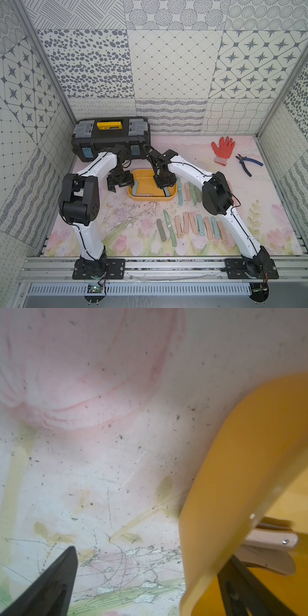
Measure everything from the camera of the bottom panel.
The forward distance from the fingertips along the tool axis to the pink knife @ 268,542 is 4cm.
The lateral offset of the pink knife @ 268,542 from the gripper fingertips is 10cm to the right.
